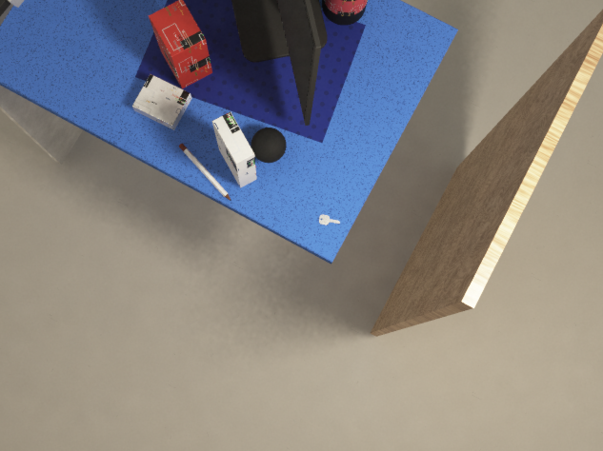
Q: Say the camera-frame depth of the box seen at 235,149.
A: 128 centimetres
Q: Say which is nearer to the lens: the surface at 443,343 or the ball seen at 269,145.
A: the ball seen at 269,145
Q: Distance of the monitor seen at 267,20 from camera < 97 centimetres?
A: no
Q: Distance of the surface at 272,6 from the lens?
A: 151 centimetres
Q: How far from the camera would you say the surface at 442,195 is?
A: 222 centimetres
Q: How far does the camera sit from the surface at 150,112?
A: 144 centimetres
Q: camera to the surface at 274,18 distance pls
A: 150 centimetres
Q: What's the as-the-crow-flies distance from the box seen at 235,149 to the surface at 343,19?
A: 40 centimetres
